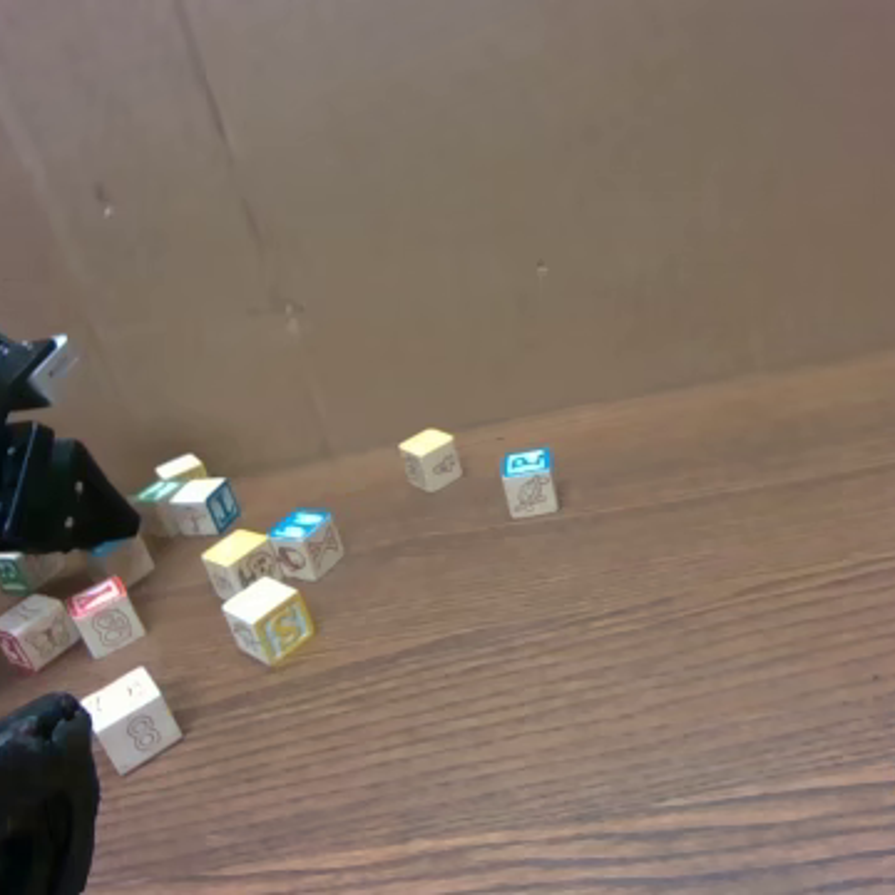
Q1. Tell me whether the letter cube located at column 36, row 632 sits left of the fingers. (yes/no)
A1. Yes.

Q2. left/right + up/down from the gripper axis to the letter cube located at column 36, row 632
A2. 27.2 cm left / 21.1 cm down.

